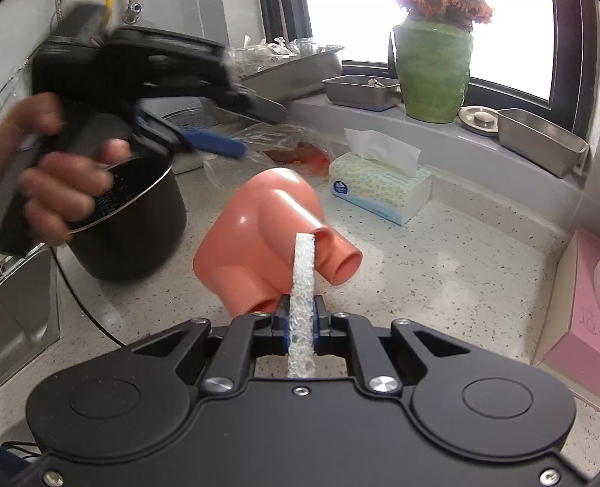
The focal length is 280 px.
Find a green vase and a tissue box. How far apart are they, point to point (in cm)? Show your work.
Green vase: pixel (434, 51), depth ~ 28.8 cm
Tissue box: pixel (369, 185), depth ~ 36.9 cm
Gap across the image ~ 20.3 cm
Depth gap = 36.9 - 28.8 = 8.1 cm
Distance = sqrt(gap across the image**2 + depth gap**2) = sqrt(20.3**2 + 8.1**2) = 21.9 cm
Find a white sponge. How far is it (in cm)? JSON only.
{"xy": [300, 362], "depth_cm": 9.3}
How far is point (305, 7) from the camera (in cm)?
58.9
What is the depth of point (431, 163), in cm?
38.7
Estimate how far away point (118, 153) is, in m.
0.147
